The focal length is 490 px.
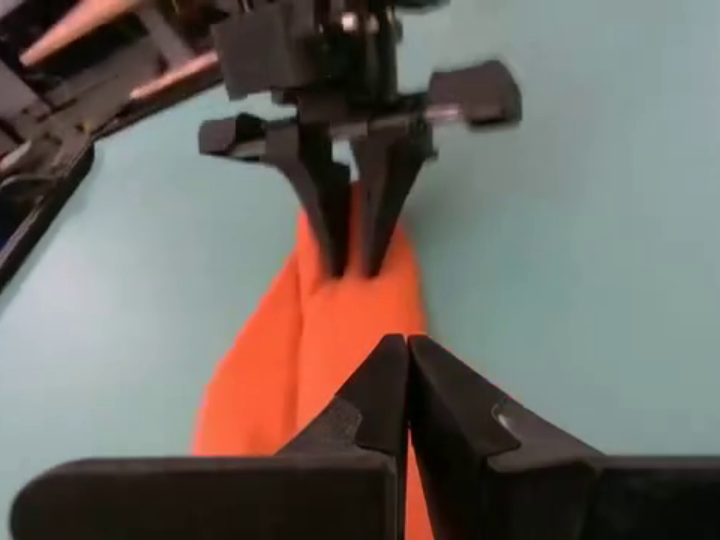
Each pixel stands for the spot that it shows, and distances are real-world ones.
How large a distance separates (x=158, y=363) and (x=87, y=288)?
17.5 cm

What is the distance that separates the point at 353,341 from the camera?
25.3 centimetres

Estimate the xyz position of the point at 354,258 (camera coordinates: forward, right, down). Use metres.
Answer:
(0.289, -0.003, -0.007)

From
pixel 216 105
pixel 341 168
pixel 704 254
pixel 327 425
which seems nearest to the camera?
pixel 327 425

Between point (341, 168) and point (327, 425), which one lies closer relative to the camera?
point (327, 425)

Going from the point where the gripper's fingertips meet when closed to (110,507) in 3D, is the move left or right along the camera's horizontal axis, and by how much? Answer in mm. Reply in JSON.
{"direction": "left", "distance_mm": 29}

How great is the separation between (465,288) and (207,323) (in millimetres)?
186

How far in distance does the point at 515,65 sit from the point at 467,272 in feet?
0.658

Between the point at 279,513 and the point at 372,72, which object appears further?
the point at 372,72

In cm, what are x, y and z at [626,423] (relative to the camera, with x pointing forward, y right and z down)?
(18.0, 10.0, 5.8)

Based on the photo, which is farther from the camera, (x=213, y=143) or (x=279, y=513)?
(x=213, y=143)

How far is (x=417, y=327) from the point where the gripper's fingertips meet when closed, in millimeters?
138

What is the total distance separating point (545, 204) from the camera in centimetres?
27.1

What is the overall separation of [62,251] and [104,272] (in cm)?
12.6

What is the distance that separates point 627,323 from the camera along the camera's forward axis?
0.205 m

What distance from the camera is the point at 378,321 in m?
0.256

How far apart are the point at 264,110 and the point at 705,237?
42.2 cm

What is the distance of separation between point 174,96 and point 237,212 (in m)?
0.335

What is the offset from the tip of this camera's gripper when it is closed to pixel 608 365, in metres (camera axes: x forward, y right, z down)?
(0.088, 0.092, 0.019)

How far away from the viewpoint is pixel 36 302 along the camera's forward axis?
0.494 m

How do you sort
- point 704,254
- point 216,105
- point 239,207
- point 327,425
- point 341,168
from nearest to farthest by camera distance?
point 327,425 < point 704,254 < point 341,168 < point 239,207 < point 216,105

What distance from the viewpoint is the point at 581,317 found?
0.713 feet

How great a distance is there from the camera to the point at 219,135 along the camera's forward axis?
11.63 inches

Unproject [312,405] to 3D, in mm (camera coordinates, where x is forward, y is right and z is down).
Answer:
(236, -23, 66)

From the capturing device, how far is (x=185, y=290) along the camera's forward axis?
38.3cm

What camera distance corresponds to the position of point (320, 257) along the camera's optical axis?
0.297m

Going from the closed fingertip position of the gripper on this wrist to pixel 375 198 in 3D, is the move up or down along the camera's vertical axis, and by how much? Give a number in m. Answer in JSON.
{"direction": "up", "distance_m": 0.059}
